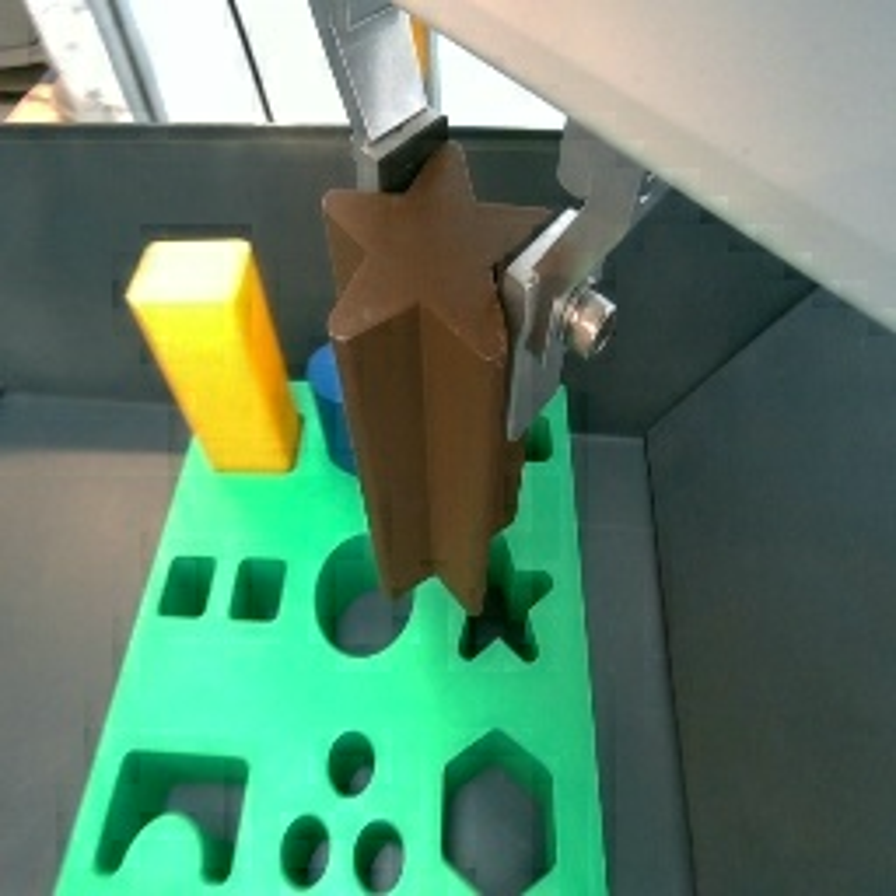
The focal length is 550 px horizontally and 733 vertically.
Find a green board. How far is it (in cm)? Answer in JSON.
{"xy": [267, 736], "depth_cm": 25.2}
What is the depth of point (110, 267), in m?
0.368
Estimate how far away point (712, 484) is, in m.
0.320
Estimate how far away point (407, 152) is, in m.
0.151
